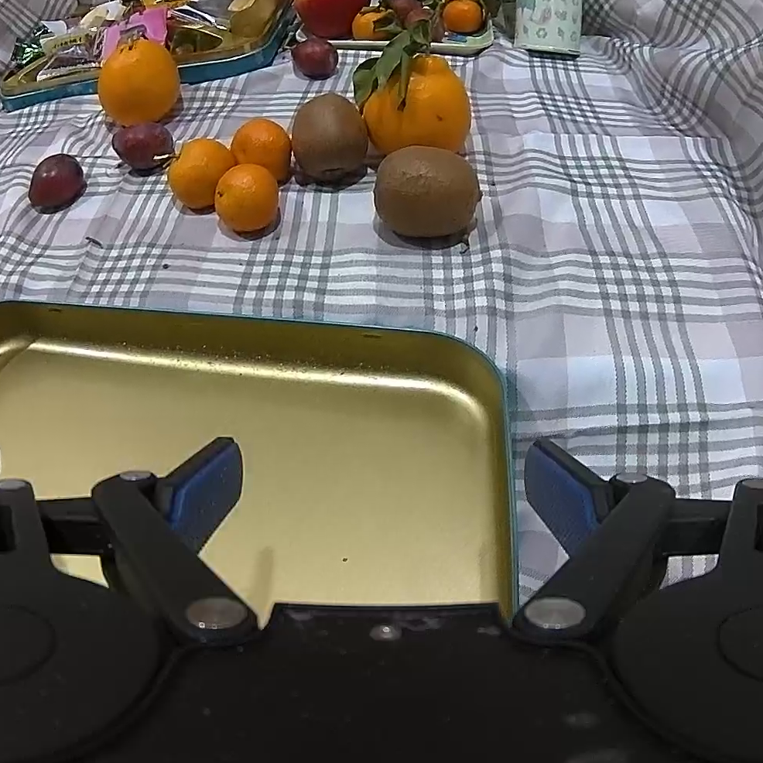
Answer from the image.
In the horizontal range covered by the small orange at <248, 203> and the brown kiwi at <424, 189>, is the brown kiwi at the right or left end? right
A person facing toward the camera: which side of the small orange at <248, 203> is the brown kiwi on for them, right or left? left
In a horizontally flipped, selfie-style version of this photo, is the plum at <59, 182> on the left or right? right
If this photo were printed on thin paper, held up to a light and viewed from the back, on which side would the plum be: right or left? right
